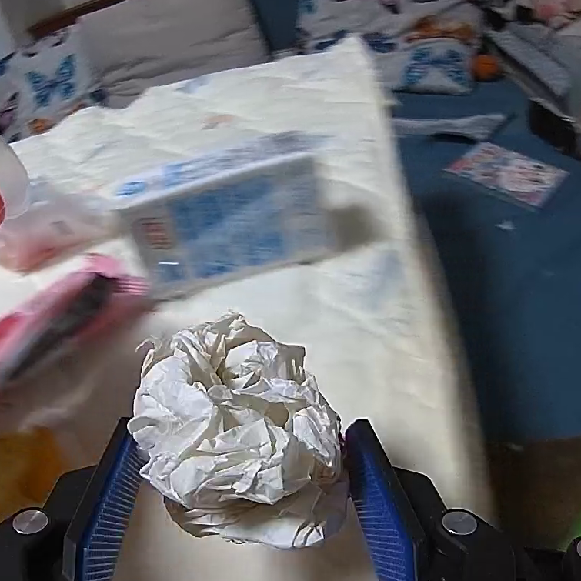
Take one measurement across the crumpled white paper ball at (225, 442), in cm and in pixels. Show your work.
Actual size ≈ 4.2 cm
Opposite edges: (142, 465), (336, 412)
Apparent size = √((336 − 142)² + (465 − 412)²) = 201 px
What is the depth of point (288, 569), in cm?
14.9
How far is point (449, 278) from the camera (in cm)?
64.5
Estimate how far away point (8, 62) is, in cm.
146.5
